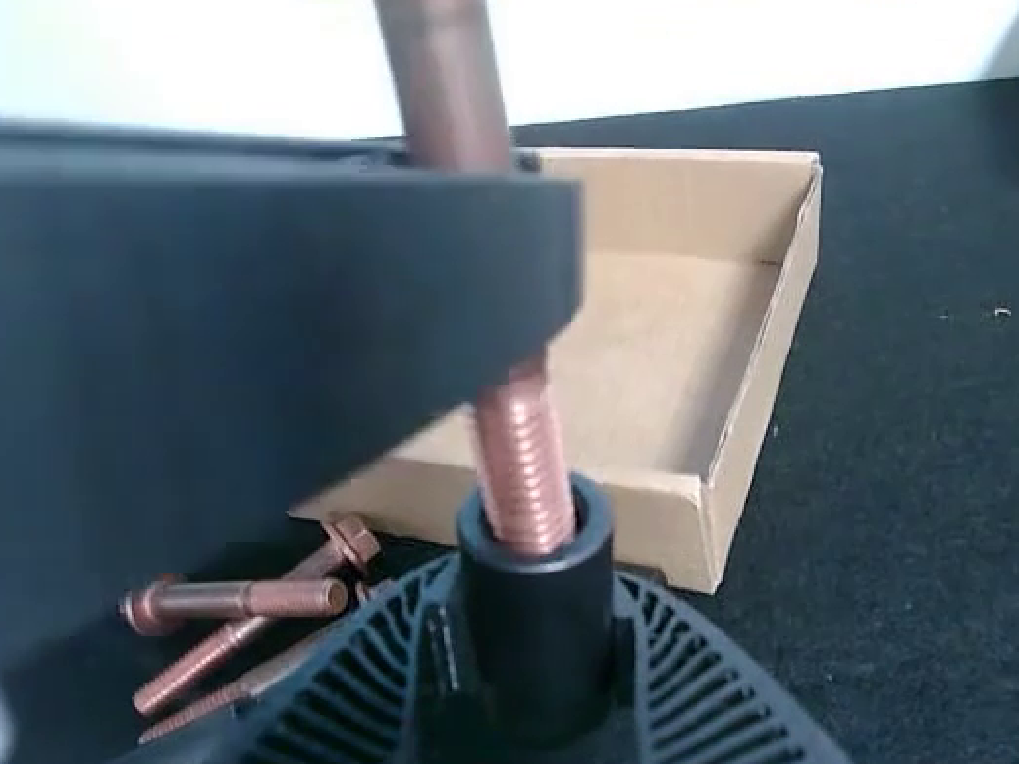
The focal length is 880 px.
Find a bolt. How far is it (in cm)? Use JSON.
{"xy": [154, 609], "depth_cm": 25.2}
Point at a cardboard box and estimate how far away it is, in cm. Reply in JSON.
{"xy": [699, 236], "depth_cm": 33.3}
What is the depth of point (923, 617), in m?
0.220
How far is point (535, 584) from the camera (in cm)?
10.6
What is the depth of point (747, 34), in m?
0.398
